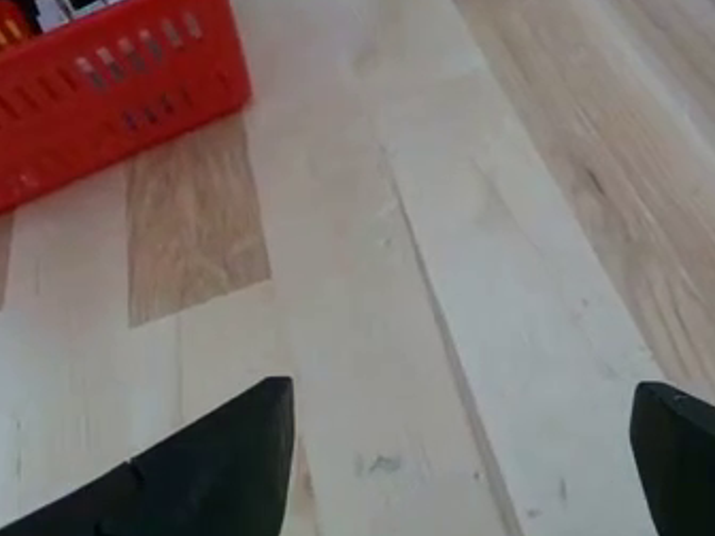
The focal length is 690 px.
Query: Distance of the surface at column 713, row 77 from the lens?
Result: 20.4 centimeters
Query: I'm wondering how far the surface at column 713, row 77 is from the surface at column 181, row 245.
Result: 17.3 centimeters
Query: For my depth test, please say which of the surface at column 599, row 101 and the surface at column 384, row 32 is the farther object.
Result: the surface at column 384, row 32
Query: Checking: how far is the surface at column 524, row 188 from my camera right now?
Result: 20.0 centimeters
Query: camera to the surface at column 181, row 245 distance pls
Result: 22.6 centimeters
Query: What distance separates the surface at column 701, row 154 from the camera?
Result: 19.0 centimeters
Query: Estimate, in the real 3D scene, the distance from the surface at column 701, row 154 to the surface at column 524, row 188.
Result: 5.0 centimeters
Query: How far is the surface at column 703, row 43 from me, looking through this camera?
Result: 21.3 centimeters
